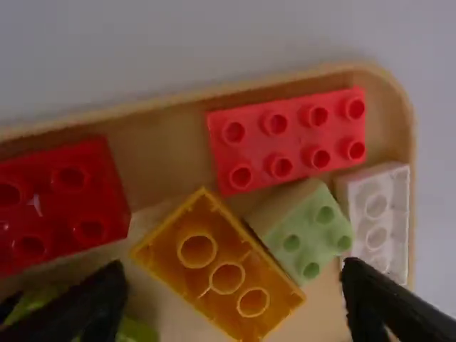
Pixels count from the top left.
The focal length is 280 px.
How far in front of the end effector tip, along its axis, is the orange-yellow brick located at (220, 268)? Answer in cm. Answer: about 0.6 centimetres
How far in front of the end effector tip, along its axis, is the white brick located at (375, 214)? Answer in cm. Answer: about 3.4 centimetres
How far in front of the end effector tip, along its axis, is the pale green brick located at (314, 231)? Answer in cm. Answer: about 1.8 centimetres
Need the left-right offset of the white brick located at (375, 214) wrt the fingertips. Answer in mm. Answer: right: 63 millimetres
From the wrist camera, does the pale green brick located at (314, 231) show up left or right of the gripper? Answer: right
